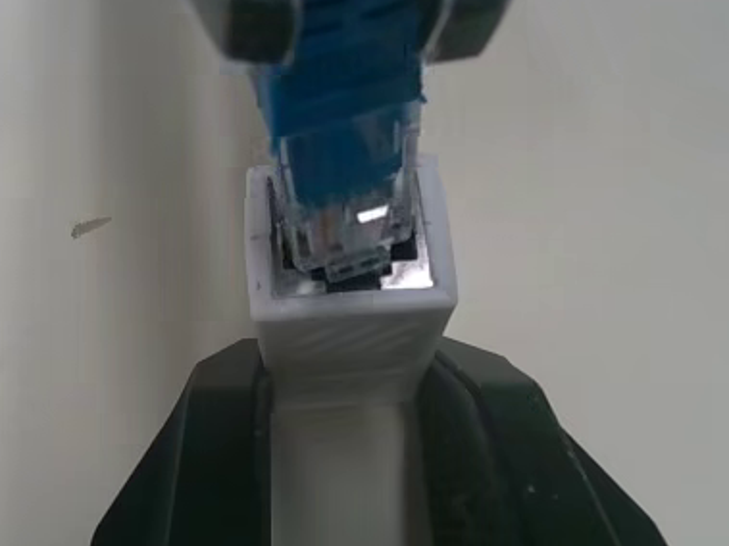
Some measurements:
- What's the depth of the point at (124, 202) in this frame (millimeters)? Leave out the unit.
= 121
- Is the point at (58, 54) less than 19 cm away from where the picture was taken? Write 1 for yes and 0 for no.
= 1
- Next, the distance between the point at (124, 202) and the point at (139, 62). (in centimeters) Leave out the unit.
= 3.3
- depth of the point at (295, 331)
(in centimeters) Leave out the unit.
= 7.8
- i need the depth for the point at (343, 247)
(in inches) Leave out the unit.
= 2.9
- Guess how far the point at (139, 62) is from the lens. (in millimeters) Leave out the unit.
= 138
